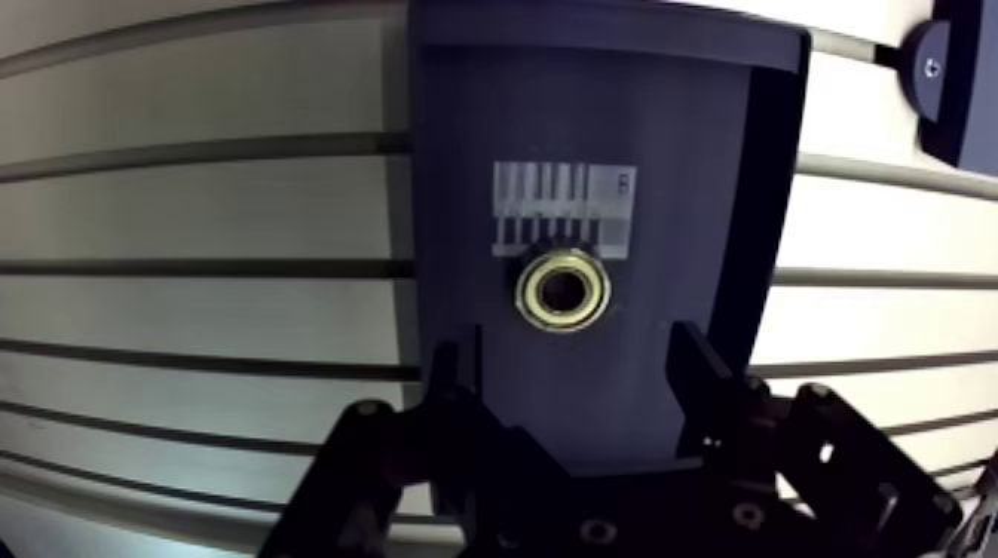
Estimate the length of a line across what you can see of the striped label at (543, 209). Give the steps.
Real size: about 5.1 cm
Opposite edges: (491, 208), (631, 212)
Size in pixels = sqrt((631 - 491)^2 + (212 - 208)^2) = 140 px
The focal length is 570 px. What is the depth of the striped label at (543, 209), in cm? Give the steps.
Distance = focal length * real size / size in pixels = 570 * 5.1 / 140 = 20.8 cm
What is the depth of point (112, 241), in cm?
21.5
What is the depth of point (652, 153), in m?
0.190
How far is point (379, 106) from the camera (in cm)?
19.0
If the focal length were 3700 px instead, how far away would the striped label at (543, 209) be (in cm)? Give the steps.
Distance = focal length * real size / size in pixels = 3700 * 5.1 / 140 = 134.8 cm
